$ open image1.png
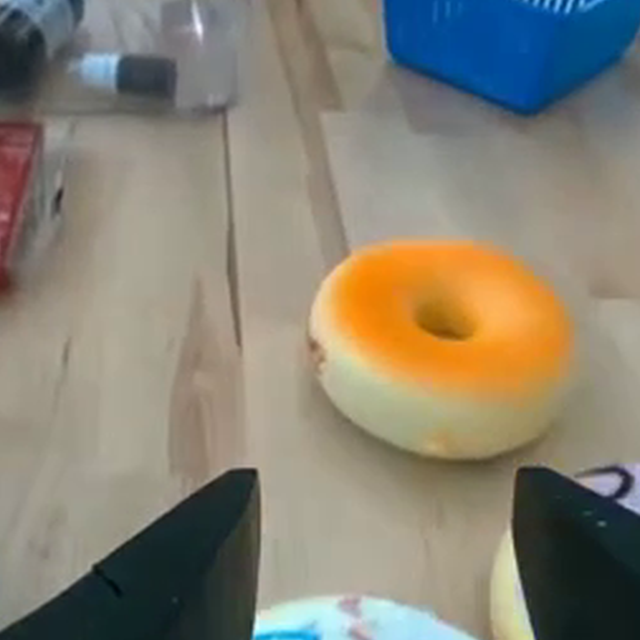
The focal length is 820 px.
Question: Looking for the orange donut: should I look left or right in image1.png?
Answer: Right.

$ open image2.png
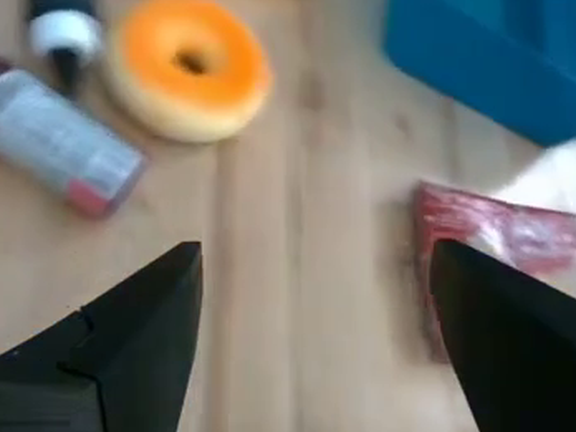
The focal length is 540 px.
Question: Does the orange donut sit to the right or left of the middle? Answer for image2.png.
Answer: Left.

